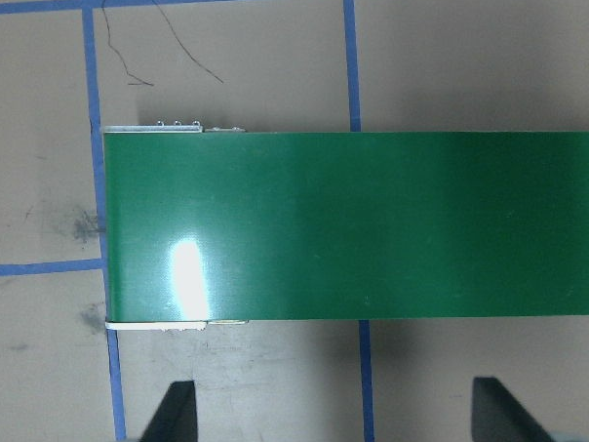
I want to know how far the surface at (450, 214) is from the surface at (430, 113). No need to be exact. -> ~113 millimetres
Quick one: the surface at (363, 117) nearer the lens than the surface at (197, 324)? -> nope
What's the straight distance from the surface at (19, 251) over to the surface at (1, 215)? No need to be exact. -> ~38 millimetres
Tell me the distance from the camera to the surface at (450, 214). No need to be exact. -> ~371 millimetres
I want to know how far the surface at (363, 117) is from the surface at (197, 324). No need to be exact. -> ~240 millimetres
